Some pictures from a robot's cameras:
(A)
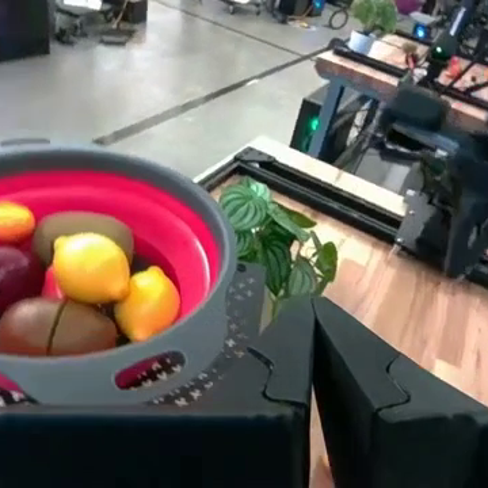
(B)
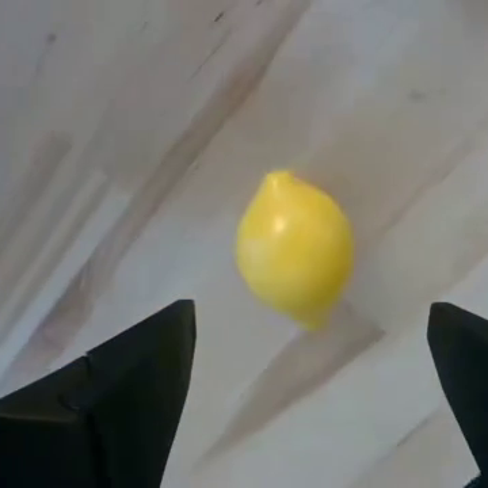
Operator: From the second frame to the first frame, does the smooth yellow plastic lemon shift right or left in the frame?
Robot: left
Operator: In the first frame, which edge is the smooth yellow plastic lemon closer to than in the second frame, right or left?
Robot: left
